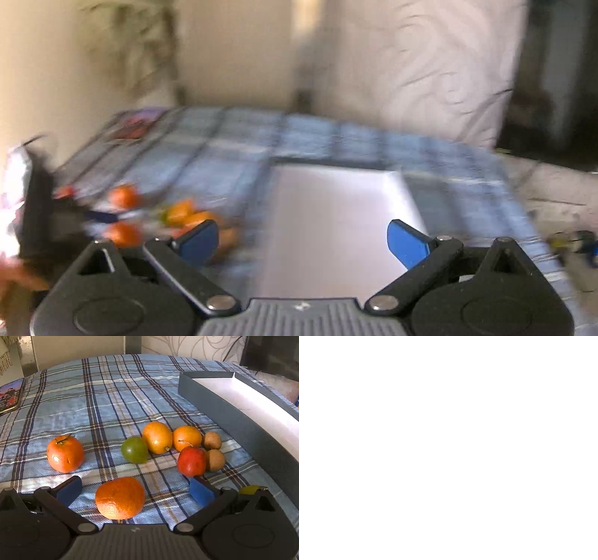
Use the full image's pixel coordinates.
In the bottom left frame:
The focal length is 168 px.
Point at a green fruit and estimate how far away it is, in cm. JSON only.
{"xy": [134, 449], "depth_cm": 16.6}
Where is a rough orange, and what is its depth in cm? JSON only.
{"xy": [120, 497], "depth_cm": 11.5}
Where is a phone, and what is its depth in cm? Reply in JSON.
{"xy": [5, 399], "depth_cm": 26.9}
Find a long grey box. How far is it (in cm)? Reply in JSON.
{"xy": [248, 424], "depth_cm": 16.9}
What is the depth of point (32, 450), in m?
0.182
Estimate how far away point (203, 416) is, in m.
0.243
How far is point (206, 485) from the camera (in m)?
0.115
